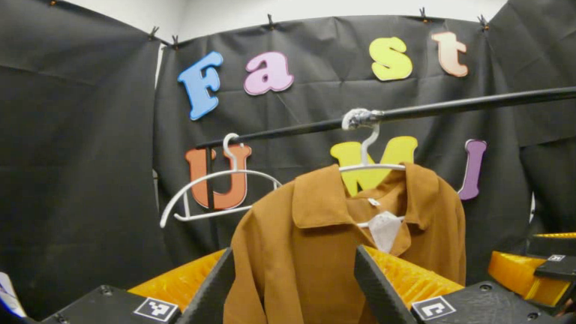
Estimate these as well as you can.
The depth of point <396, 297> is 81 millimetres.
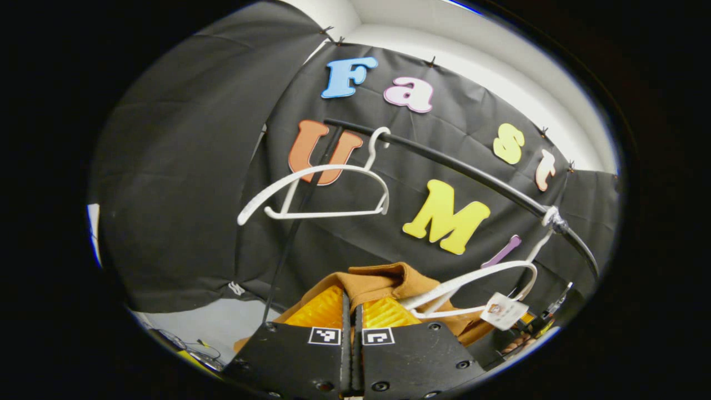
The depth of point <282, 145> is 685 millimetres.
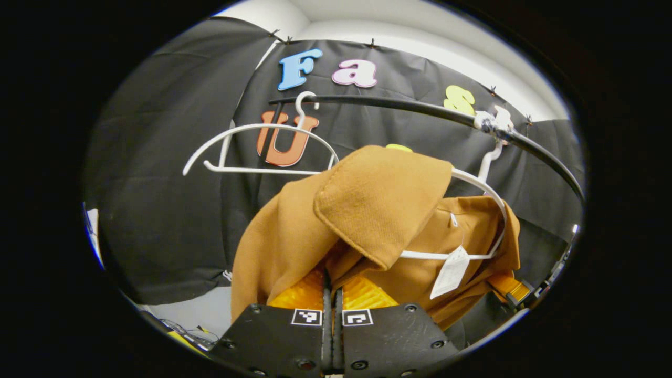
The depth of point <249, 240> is 119 millimetres.
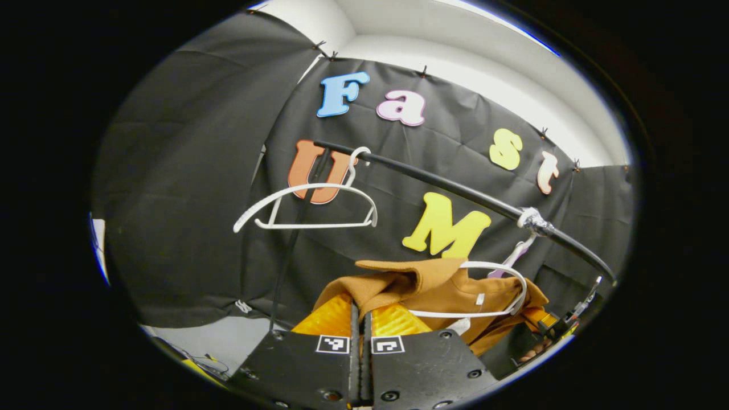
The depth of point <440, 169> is 646 millimetres.
